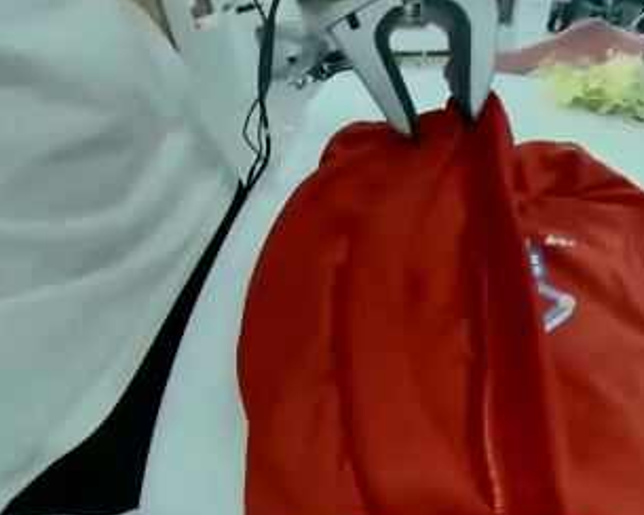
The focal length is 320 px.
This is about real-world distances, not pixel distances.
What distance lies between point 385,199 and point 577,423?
0.605 feet

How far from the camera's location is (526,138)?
1.123 feet

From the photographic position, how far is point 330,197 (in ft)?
0.821

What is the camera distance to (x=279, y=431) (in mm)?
159

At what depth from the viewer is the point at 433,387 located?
14.3cm

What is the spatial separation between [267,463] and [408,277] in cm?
13.1

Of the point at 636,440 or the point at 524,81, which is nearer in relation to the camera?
the point at 636,440

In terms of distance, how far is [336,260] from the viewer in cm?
21.5

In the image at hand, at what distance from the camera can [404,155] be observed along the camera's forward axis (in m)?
0.241

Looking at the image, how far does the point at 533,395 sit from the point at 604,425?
0.044 metres

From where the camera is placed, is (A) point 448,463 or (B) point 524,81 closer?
(A) point 448,463

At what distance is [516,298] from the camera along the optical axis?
14.9cm

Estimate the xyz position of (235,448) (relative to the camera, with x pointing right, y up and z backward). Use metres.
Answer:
(-0.059, -0.107, -0.176)

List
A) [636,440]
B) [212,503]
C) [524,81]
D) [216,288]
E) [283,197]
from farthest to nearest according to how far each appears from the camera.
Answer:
[524,81] > [283,197] > [216,288] > [212,503] > [636,440]

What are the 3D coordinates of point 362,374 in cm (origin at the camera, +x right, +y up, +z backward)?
(1.8, -5.9, -15.7)

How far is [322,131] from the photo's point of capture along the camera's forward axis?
0.431 metres

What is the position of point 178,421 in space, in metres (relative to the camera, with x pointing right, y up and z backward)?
(-0.102, -0.098, -0.202)

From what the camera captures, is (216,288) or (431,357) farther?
(216,288)

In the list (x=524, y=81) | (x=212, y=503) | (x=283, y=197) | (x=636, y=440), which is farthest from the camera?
(x=524, y=81)

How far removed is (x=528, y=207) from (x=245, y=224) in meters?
0.248

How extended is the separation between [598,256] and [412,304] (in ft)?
0.478

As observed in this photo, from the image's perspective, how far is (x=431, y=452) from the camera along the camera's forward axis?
11.8 cm

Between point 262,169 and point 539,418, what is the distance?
0.372m
